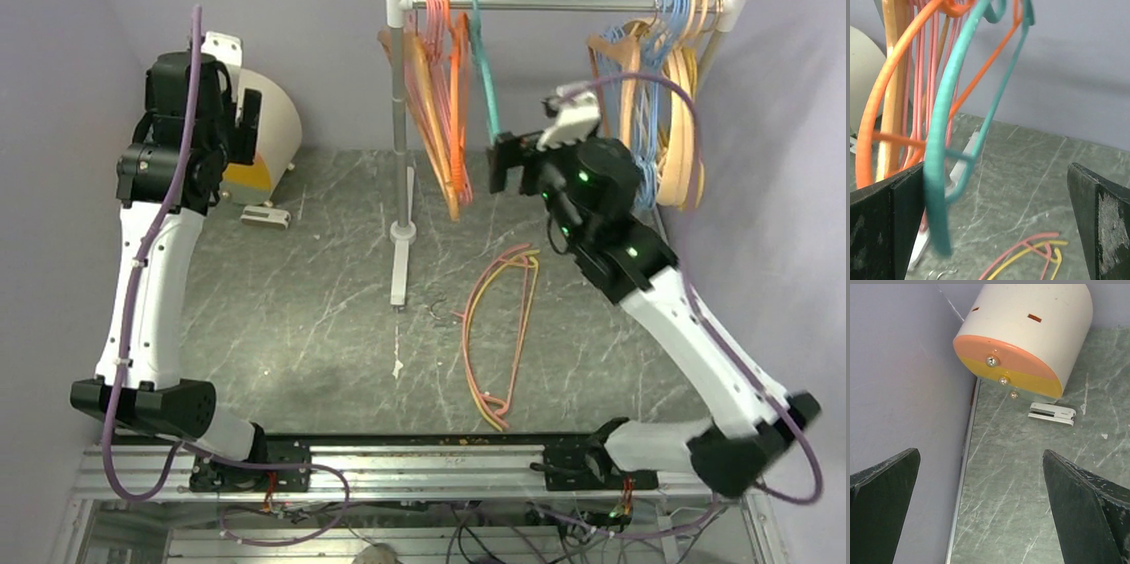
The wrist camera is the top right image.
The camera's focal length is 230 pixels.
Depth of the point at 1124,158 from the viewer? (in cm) about 63.4 cm
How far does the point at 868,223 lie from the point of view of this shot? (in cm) about 8.7 cm
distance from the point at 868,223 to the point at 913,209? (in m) about 0.040 m
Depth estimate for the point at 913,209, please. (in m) about 0.125 m
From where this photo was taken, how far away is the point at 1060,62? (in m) about 0.524 m
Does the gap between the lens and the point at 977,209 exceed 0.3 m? yep
